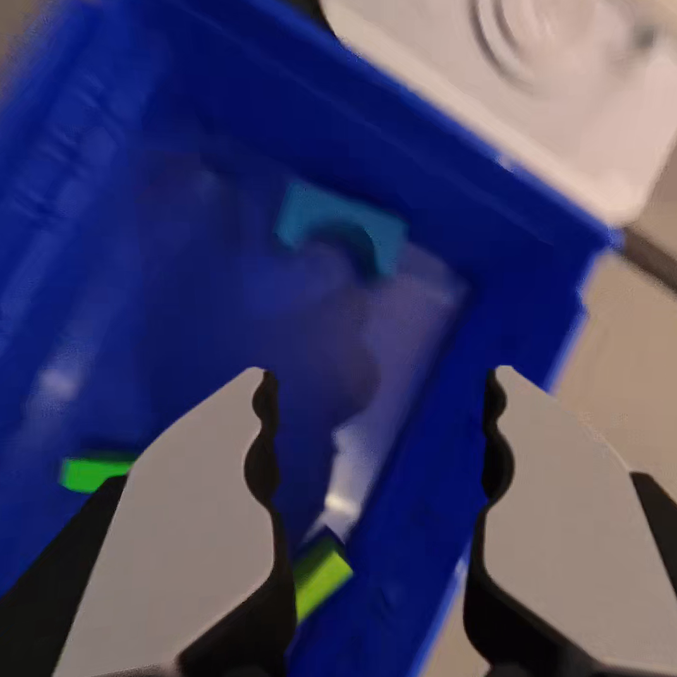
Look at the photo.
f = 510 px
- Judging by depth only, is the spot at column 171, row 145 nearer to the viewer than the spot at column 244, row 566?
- Nope.
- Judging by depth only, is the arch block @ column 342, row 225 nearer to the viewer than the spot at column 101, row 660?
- Nope.
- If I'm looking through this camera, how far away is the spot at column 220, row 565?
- 2.9in.
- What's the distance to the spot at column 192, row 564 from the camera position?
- 2.9in.
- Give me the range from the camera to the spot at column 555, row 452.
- 3.6in.
